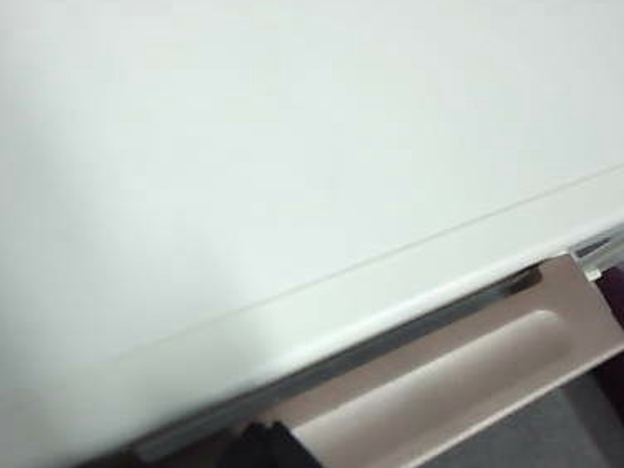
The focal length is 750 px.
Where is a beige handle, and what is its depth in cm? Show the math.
Position in the image: (397, 410)
Opposite edges: (422, 337), (472, 432)
Size in the image = sqrt((472 - 422)**2 + (432 - 337)**2) = 107 px
True size ~ 2.2 cm
Distance from the camera = focal length * true size / size in the image = 750 * 2.2 / 107 = 15.4 cm
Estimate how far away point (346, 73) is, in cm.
16.7
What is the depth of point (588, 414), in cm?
42.0
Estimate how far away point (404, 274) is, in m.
0.15
